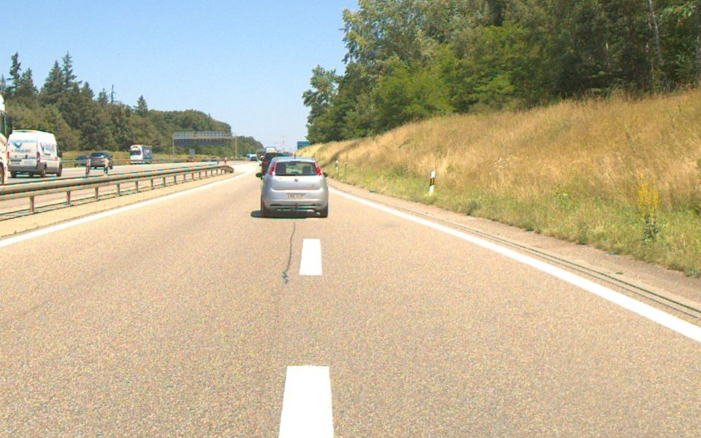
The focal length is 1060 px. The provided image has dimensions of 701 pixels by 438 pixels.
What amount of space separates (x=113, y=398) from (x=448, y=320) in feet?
14.0

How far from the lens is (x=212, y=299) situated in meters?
11.5

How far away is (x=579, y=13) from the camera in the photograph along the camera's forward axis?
2356 inches

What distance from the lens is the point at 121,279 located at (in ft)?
42.8

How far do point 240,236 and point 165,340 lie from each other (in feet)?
37.4

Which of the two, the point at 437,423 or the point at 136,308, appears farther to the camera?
the point at 136,308

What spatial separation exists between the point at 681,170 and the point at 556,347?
1296 cm

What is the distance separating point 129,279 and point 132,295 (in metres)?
1.48

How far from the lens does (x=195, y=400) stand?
6.68 m

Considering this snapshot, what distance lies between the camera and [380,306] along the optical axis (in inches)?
435

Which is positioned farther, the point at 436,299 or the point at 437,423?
the point at 436,299

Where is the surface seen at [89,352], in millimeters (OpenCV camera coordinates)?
(-2062, 1008, 8303)

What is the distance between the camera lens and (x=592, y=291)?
41.7ft

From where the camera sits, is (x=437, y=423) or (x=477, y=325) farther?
(x=477, y=325)

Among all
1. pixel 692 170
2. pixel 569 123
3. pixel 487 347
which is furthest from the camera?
pixel 569 123

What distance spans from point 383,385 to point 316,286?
551cm

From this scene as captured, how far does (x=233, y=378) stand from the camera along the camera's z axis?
748cm

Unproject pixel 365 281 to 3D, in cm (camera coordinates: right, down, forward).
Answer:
(18, 74, 1330)

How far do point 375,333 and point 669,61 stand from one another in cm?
4662

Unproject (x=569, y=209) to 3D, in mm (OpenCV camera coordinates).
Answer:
(4661, -203, 22923)

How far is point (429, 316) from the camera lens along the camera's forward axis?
10.5m

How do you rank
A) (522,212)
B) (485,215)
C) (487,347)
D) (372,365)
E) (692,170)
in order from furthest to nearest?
(485,215), (522,212), (692,170), (487,347), (372,365)

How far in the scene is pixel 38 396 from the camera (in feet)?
22.1
